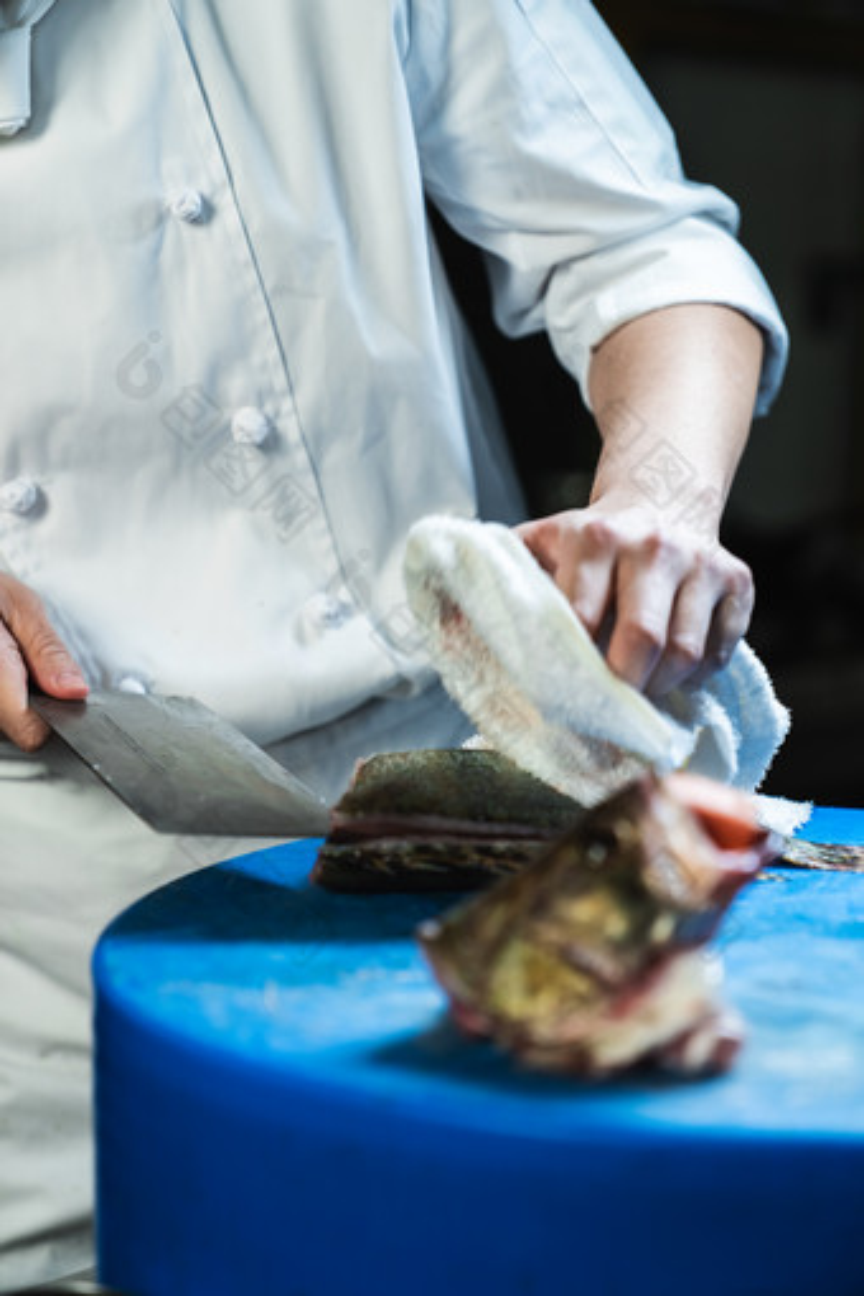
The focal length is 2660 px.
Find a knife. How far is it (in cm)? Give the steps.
Location: (184, 766)
Opposite edges: (31, 700), (326, 827)
Size in the image = √((326 - 31)² + (827 - 700)²) = 321 px
Real size ≈ 15.2 cm
Depth = focal length × real size / size in the image = 2660 × 15.2 / 321 = 126.0 cm
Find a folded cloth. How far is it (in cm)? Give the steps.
Location: (573, 679)
Opposite edges: (405, 578), (806, 811)
Size in the image = √((806 - 405)² + (811 - 578)²) = 464 px
Real size ≈ 21.2 cm
Depth = focal length × real size / size in the image = 2660 × 21.2 / 464 = 121.5 cm
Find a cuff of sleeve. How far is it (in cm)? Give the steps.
Location: (661, 288)
Opposite edges: (547, 301), (771, 296)
Size in the image = √((771 - 547)² + (301 - 296)²) = 224 px
Real size ≈ 13.1 cm
Depth = focal length × real size / size in the image = 2660 × 13.1 / 224 = 155.6 cm
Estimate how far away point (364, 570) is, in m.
1.517
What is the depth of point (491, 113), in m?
1.559
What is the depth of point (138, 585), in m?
1.458
